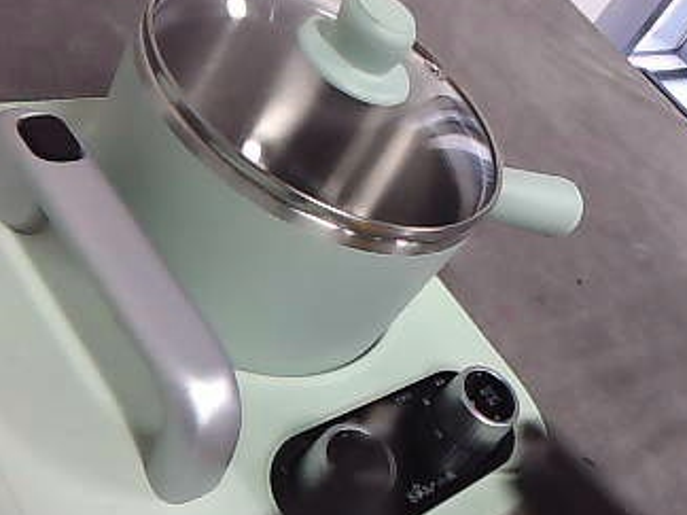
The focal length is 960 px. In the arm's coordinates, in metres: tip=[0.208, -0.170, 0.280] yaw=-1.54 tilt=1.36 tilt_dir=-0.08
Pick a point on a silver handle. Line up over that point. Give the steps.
Silver handle: at (22, 162)
Going straight down, the gripper lands: below the image
Offset right in the image ≈ -0.094 m
Offset up in the image ≈ 0.177 m
Image right, in the arm's axes = (cos(yaw), sin(yaw)) = (cos(-1.54), sin(-1.54)) = (0.031, -1.000)
Image up, in the arm's axes = (-sin(yaw), cos(yaw)) = (1.000, 0.031)
Move = offset right × image right + offset up × image up = -0.094 × (0.031, -1.000) + 0.177 × (1.000, 0.031) = (0.174, 0.099) m
Goal = tip + move = (0.208, -0.170) + (0.174, 0.099) = (0.382, -0.071) m
Distance to move = √(0.174² + 0.099²) = 0.200 m
Lined up to begin with (within 0.02 m)? 0.200 ≥ 0.02, so no
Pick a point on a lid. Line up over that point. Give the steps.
Lid: at (295, 83)
Going straight down, the gripper lands: below the image
Offset right in the image ≈ -0.023 m
Offset up in the image ≈ 0.248 m
Image right, in the arm's axes = (cos(yaw), sin(yaw)) = (cos(-1.54), sin(-1.54)) = (0.031, -1.000)
Image up, in the arm's axes = (-sin(yaw), cos(yaw)) = (1.000, 0.031)
Move = offset right × image right + offset up × image up = -0.023 × (0.031, -1.000) + 0.248 × (1.000, 0.031) = (0.247, 0.031) m
Goal = tip + move = (0.208, -0.170) + (0.247, 0.031) = (0.455, -0.139) m
Distance to move = √(0.247² + 0.031²) = 0.249 m
Lined up to begin with (within 0.02 m)? 0.249 ≥ 0.02, so no
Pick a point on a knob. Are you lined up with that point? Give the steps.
Knob: at (473, 405)
Going straight down, the gripper lands: below the image
Offset right in the image ≈ 0.100 m
Offset up in the image ≈ 0.212 m
Image right, in the arm's axes = (cos(yaw), sin(yaw)) = (cos(-1.54), sin(-1.54)) = (0.031, -1.000)
Image up, in the arm's axes = (-sin(yaw), cos(yaw)) = (1.000, 0.031)
Move = offset right × image right + offset up × image up = 0.100 × (0.031, -1.000) + 0.212 × (1.000, 0.031) = (0.215, -0.093) m
Goal = tip + move = (0.208, -0.170) + (0.215, -0.093) = (0.423, -0.263) m
Distance to move = √(0.215² + (-0.093)²) = 0.234 m
Lined up (within 0.02 m)? 0.234 ≥ 0.02, so no
